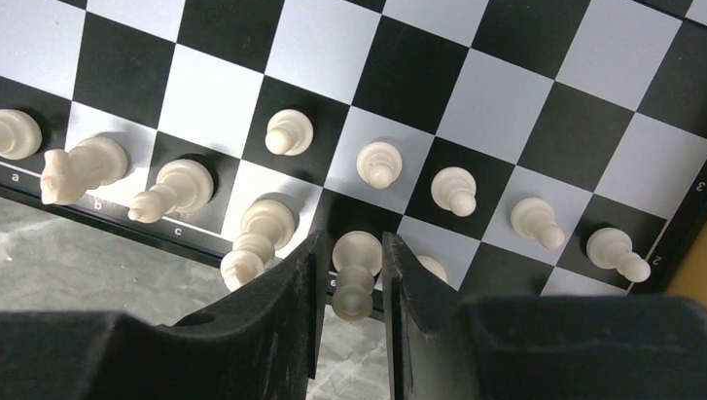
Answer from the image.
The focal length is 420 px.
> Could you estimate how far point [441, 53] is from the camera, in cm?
14.0 cm.
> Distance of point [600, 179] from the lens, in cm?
15.0 cm.
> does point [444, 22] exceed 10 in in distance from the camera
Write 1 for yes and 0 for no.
0
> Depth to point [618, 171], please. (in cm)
14.9 cm.
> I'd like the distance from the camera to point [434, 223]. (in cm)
15.9 cm.
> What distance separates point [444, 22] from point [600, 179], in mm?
80 mm.
